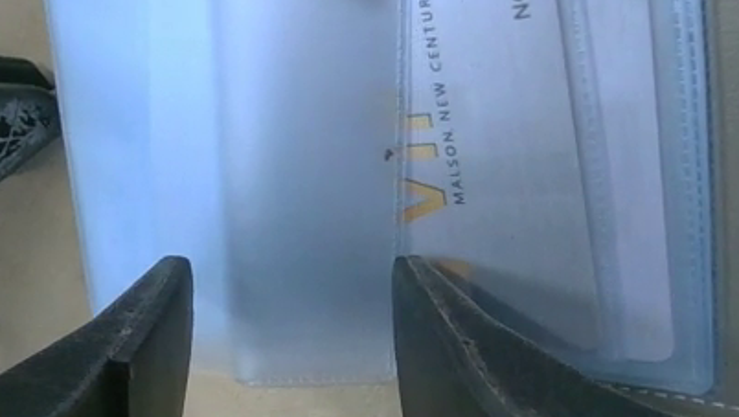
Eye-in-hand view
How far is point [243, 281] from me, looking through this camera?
16.3 cm.

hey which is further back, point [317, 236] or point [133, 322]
Point [317, 236].

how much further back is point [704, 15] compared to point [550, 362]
2.1 cm.

